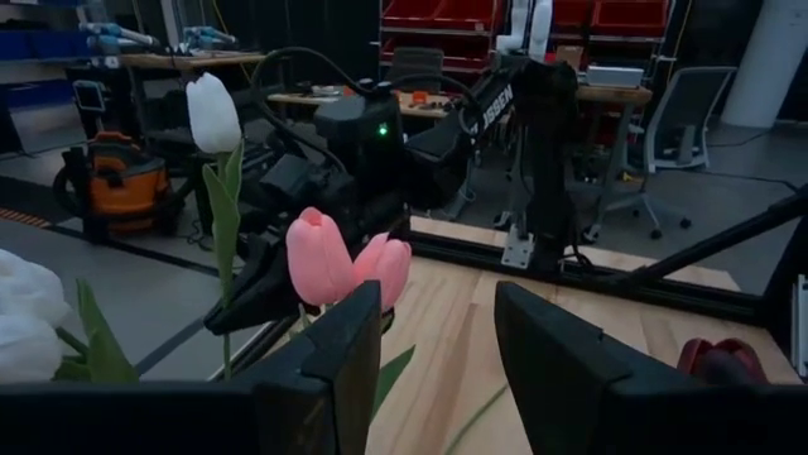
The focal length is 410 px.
Question: How much should the hand move in the plane normal to the approach direction to point right at the white tulip at pixel (212, 115) (centimetres)? Number only. Count left and down as positive.
Answer: +13.2, -3.6

Question: Is the gripper going to be short of the white tulip at pixel (212, 115) even after moving 9 cm in the direction it points? Return a boolean.
Answer: True

